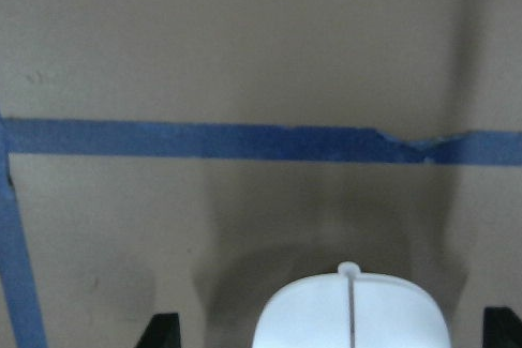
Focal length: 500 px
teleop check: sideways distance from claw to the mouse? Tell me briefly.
4 millimeters to the right or so.
